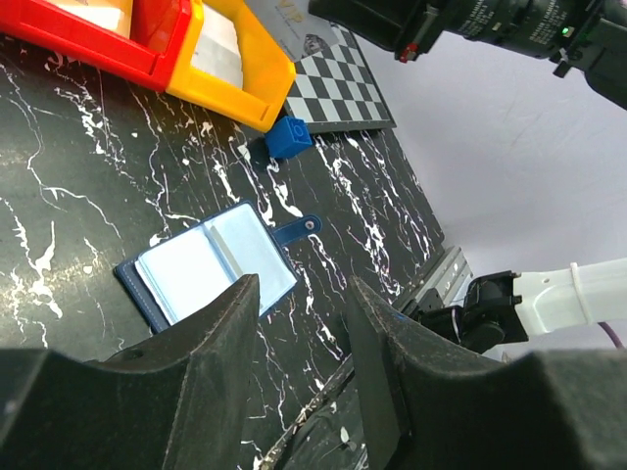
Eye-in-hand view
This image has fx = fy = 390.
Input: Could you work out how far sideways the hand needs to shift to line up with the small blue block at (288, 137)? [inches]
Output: Approximately 0.7 inches left.
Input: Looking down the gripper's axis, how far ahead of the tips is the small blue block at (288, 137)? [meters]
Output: 0.274 meters or so.
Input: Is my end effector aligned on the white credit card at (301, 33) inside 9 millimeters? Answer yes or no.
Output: No.
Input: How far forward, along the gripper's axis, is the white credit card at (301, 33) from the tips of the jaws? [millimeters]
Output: Around 281 millimeters forward.
